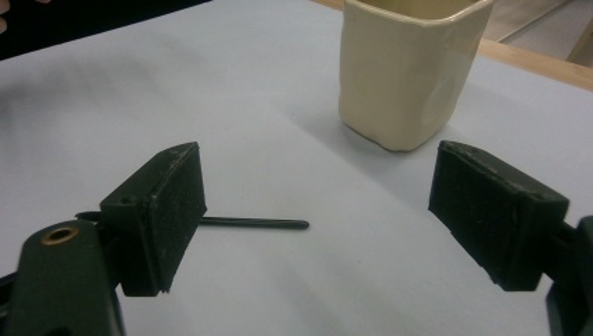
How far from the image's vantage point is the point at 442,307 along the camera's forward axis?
0.540 feet

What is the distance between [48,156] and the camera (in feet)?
0.91

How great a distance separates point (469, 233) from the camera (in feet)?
0.28

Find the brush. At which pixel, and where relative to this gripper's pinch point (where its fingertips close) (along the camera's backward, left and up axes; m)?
(255, 224), offset (-0.096, 0.037, -0.032)

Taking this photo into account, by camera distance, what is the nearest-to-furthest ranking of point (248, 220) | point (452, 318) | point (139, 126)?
point (452, 318), point (248, 220), point (139, 126)

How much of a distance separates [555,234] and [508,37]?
240.5 cm

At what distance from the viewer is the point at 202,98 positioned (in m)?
0.33

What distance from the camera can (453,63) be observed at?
0.675 ft

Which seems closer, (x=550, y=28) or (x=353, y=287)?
(x=353, y=287)

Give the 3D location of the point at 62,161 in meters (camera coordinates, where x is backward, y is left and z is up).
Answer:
(-0.270, 0.209, 0.005)

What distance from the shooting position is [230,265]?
191 millimetres

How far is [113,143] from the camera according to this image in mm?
283

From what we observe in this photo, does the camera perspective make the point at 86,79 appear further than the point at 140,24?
No

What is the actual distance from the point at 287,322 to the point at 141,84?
1.043 feet

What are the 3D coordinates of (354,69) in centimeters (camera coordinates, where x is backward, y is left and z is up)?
(-22.9, -4.4, 7.4)

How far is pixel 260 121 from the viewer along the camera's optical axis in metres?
0.29

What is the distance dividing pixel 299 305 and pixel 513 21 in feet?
8.65

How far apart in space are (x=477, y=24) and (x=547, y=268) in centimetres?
18.4
